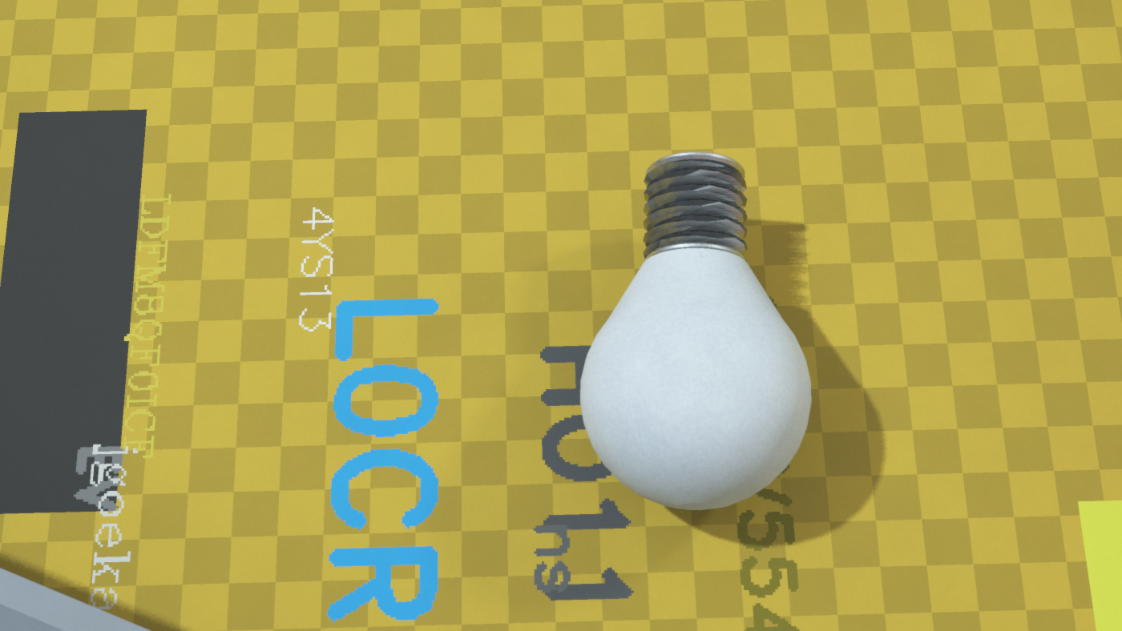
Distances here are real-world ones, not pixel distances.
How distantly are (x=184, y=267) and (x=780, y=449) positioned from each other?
167mm

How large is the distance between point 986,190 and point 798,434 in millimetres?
104

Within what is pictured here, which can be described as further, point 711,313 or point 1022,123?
point 1022,123

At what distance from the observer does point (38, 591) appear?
0.286 m

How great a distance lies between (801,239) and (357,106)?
127 mm

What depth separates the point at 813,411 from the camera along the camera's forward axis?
374mm

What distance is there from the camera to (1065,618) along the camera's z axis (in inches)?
14.00

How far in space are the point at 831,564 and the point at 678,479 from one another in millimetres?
58

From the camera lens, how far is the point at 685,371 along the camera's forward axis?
321 millimetres

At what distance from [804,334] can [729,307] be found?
2.23 inches

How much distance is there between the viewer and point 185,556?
14.29 inches

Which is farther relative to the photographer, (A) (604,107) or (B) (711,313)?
(A) (604,107)

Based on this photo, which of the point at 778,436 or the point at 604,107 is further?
the point at 604,107

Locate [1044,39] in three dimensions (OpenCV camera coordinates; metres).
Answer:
(0.136, -0.078, 0.408)

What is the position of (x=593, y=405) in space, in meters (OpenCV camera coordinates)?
(0.007, 0.021, 0.335)

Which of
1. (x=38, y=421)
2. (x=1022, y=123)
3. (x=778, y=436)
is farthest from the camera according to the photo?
(x=1022, y=123)

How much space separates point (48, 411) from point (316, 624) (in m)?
0.091

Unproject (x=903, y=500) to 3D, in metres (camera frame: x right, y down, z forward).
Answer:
(0.086, 0.047, 0.366)

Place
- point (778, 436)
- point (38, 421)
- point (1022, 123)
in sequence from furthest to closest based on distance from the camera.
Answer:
point (1022, 123) > point (38, 421) > point (778, 436)

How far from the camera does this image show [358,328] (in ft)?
1.254

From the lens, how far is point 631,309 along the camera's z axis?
1.106ft

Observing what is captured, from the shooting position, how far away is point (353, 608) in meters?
0.358

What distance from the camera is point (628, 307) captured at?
33.9 cm
